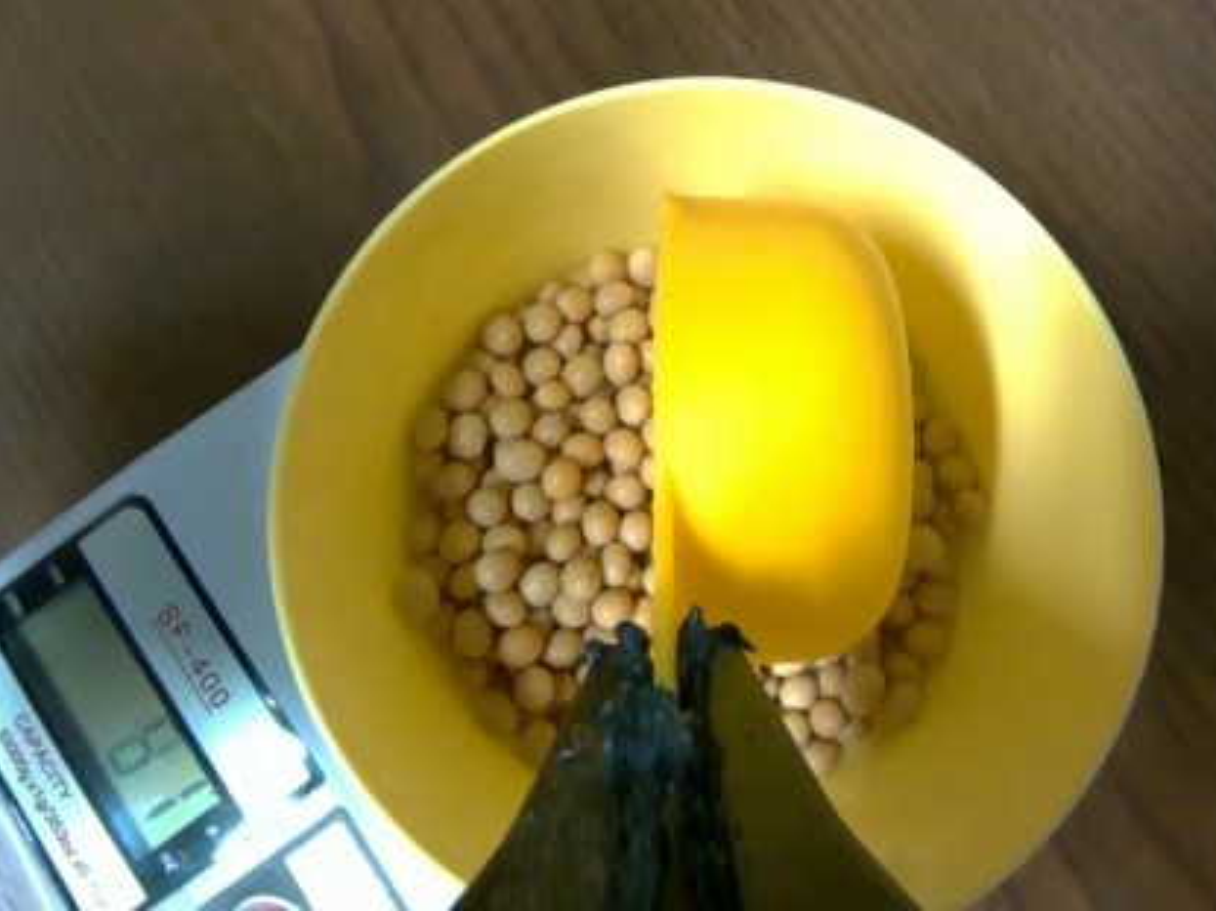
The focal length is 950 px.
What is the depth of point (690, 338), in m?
0.10
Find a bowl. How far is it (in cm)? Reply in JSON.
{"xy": [953, 792], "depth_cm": 13.3}
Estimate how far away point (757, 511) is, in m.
0.10
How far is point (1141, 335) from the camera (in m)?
0.22
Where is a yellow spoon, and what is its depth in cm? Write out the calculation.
Pixel: (783, 352)
Edges: (781, 658), (787, 204)
Apparent size = sqrt((787 - 781)^2 + (658 - 204)^2) = 454 px
Actual size ≈ 5.4 cm
Depth = focal length * actual size / apparent size = 950 * 5.4 / 454 = 11.3 cm
